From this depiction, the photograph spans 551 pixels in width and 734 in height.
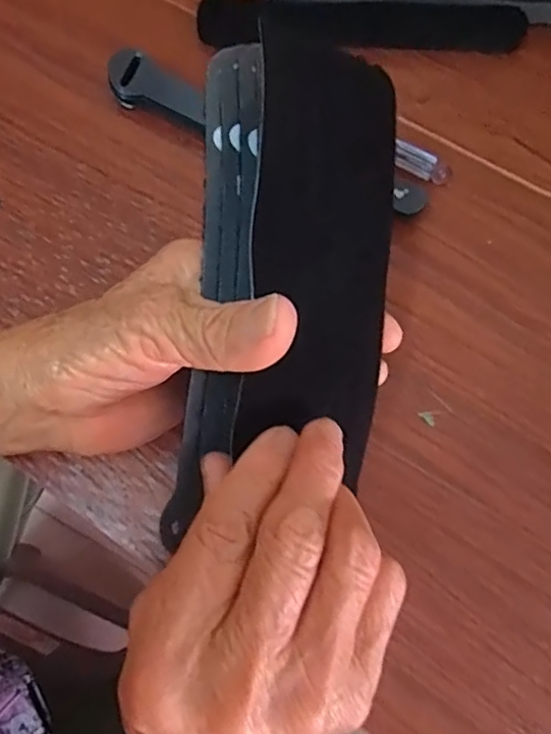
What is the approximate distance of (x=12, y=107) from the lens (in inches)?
13.98

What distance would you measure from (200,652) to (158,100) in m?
0.30

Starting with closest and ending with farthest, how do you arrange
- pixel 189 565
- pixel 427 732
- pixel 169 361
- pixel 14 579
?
1. pixel 189 565
2. pixel 169 361
3. pixel 427 732
4. pixel 14 579

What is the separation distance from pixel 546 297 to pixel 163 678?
0.27 metres

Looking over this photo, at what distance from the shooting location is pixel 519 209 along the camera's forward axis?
336 mm

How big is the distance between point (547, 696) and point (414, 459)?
11.3 centimetres

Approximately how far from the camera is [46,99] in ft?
1.18

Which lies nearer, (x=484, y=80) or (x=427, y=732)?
(x=427, y=732)

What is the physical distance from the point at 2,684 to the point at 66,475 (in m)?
0.14

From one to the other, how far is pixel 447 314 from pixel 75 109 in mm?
258

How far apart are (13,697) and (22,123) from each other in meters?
0.34

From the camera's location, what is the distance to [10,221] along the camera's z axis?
0.33 m

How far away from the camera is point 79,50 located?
36.8cm

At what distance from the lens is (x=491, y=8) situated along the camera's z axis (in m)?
0.36

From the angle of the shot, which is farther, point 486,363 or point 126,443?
point 486,363

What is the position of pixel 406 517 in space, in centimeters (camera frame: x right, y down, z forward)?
(6.2, 7.1, 28.5)

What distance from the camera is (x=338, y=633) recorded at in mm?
169

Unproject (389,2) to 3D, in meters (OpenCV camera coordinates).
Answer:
(0.070, -0.225, 0.354)

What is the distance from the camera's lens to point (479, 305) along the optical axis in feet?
1.05

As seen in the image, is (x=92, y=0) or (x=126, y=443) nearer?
(x=126, y=443)

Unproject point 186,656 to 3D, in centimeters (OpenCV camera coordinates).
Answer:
(-2.4, 7.7, 16.1)

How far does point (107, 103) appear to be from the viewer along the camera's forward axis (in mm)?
358

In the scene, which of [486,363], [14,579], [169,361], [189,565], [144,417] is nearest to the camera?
[189,565]
